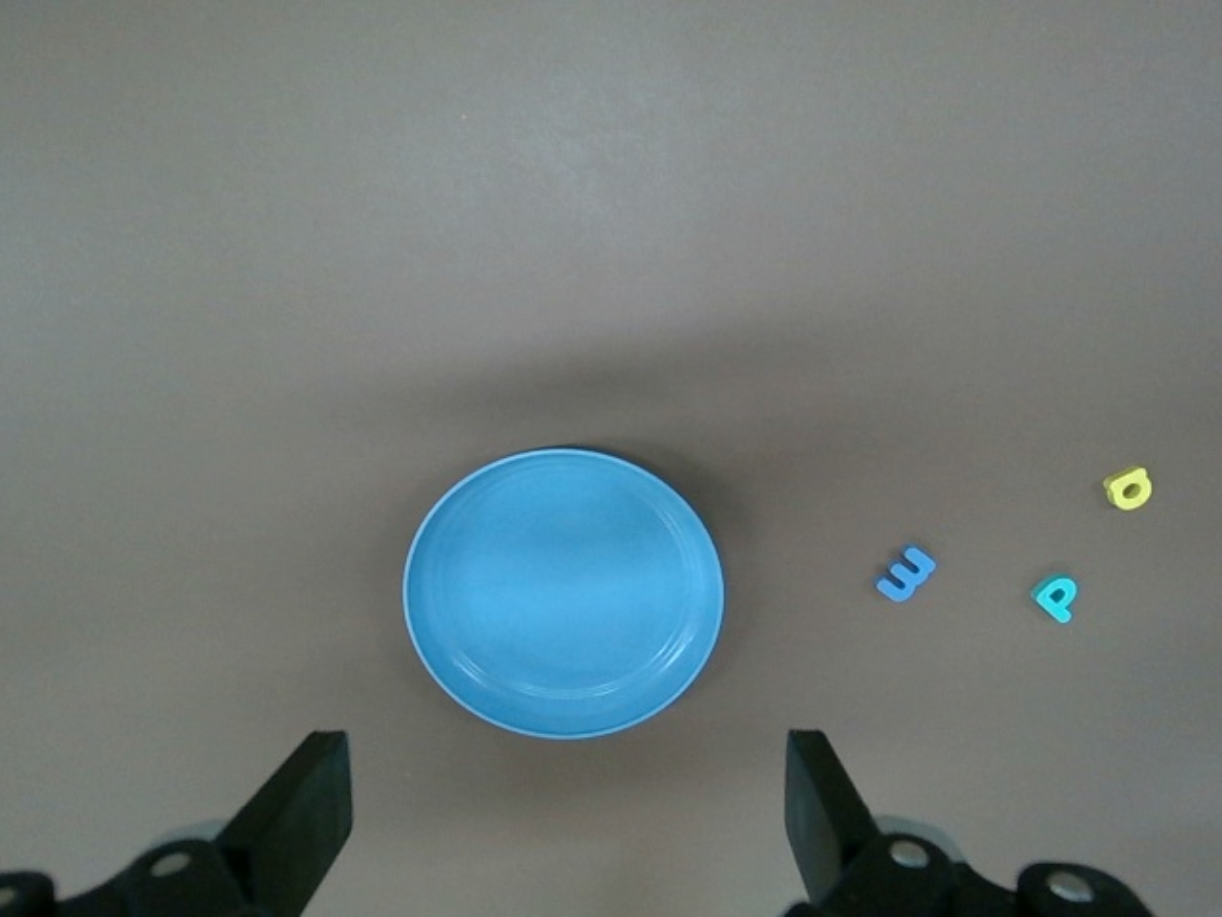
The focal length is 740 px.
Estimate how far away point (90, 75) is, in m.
0.392
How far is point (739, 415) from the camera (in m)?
0.453
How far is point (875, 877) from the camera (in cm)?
10.0
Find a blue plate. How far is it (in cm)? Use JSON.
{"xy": [562, 577], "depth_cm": 47.4}
